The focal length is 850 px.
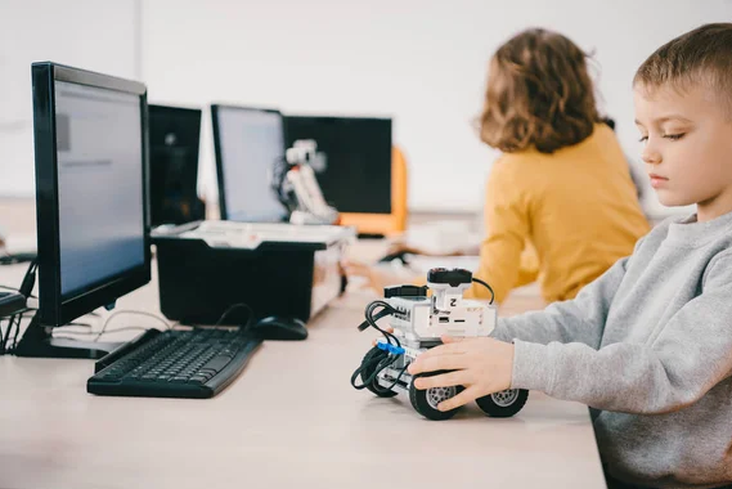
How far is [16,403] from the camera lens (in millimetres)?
1073

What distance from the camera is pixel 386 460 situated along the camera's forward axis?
90cm

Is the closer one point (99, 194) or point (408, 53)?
point (99, 194)

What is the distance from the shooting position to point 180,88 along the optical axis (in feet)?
15.9

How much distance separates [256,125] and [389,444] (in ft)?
4.72

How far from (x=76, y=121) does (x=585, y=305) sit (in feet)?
2.73

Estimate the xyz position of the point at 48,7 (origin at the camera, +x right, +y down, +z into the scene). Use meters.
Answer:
(-1.77, -1.32, 4.71)

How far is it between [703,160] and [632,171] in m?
2.48

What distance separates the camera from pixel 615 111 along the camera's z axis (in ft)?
14.6

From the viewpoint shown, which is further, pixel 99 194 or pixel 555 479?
pixel 99 194

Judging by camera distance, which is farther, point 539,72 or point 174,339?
point 539,72

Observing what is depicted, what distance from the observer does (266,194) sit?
7.72 feet

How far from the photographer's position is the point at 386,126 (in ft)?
10.8

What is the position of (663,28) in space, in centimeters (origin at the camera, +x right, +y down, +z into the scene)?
(154, -112, 439)

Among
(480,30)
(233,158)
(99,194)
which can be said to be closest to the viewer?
(99,194)

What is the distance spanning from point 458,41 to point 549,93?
8.68ft

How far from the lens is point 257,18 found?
187 inches

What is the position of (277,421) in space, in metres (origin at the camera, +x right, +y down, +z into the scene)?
(-0.11, 0.21, 1.03)

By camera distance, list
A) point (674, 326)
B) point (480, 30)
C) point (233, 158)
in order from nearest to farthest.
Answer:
1. point (674, 326)
2. point (233, 158)
3. point (480, 30)

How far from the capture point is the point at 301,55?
15.5ft

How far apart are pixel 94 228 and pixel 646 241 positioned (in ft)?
2.79

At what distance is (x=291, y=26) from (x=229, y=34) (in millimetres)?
358

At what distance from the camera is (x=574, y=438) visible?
0.99 metres
